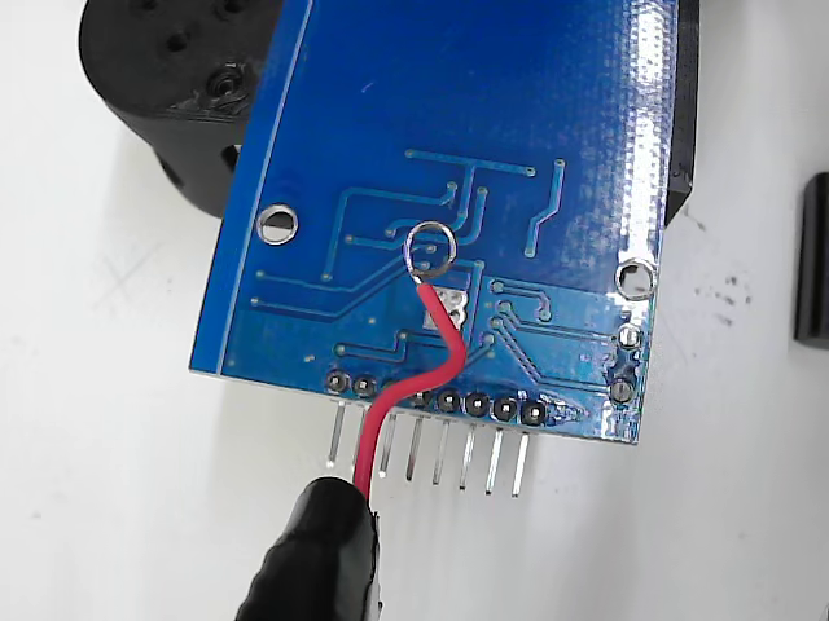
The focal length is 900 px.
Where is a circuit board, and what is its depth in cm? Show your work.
Pixel: (518, 105)
Endpoints: (237, 170), (663, 223)
Apparent span = √((663 - 237)² + (223 - 170)²) = 429 px
Actual span ≈ 8.8 cm
Distance from the camera = focal length × actual span / apparent span = 900 × 8.8 / 429 = 18.5 cm
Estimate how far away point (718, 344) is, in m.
0.249
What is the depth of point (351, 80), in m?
0.184
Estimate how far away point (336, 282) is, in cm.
17.4
